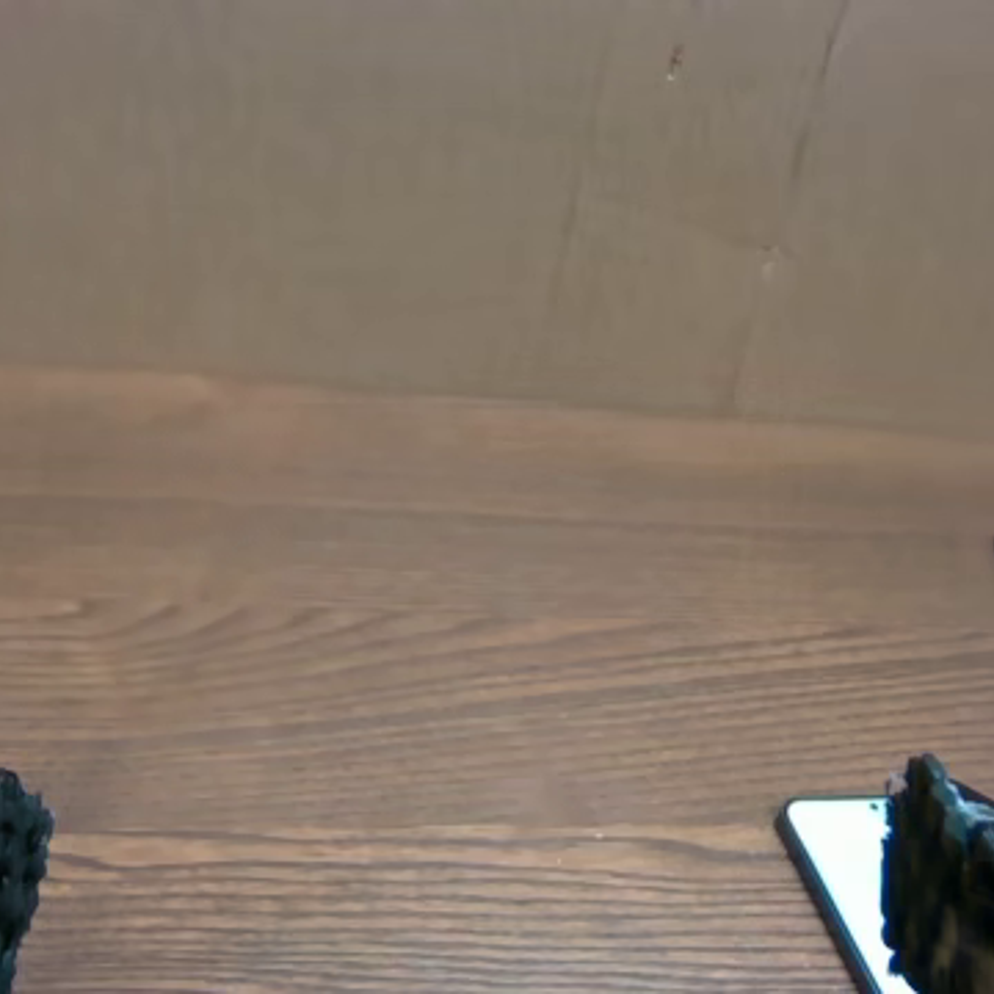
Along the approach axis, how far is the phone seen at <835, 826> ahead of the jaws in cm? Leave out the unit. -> 16.6
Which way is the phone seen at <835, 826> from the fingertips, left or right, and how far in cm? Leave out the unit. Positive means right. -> 13.1
